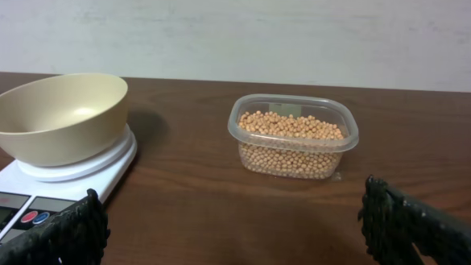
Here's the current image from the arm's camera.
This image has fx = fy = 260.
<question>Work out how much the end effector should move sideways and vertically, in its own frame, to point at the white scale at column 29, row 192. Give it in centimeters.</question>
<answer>Shift 23.1 cm left and 13.2 cm down.</answer>
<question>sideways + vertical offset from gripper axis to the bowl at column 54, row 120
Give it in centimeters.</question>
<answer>It's 25.9 cm left and 9.3 cm down in the gripper's frame.</answer>
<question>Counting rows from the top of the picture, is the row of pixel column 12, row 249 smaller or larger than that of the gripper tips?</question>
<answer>The row number is larger for pixel column 12, row 249.</answer>
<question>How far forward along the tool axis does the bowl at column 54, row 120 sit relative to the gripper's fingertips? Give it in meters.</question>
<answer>Roughly 0.278 m.</answer>
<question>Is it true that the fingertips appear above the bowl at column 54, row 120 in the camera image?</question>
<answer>No.</answer>
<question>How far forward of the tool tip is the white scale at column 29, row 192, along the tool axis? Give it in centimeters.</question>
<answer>Roughly 16.5 cm.</answer>
